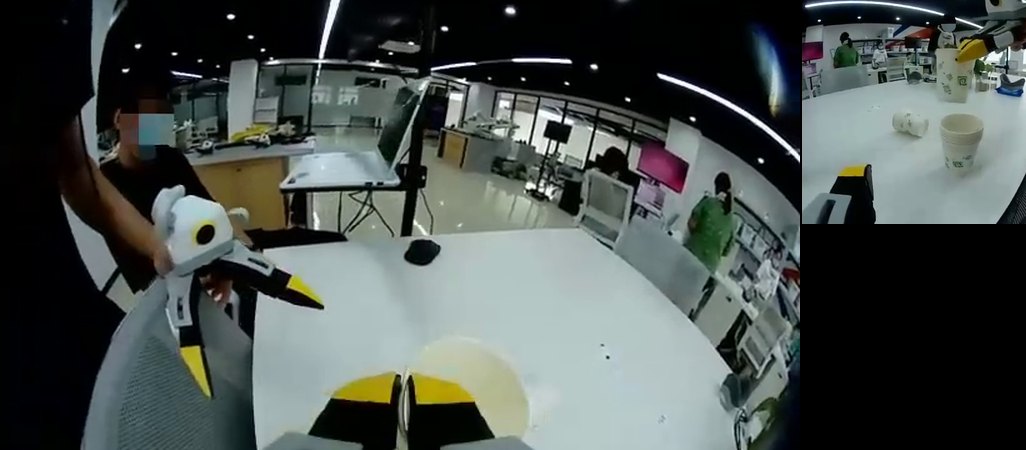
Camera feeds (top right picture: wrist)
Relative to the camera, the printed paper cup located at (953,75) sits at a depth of 8 inches.
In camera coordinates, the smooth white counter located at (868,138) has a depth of 15 inches.
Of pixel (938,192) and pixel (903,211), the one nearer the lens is pixel (903,211).
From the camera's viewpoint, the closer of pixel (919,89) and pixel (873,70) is pixel (919,89).
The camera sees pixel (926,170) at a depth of 10 inches.
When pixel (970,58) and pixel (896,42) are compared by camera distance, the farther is pixel (896,42).
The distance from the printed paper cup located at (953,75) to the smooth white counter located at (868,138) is 12 inches.
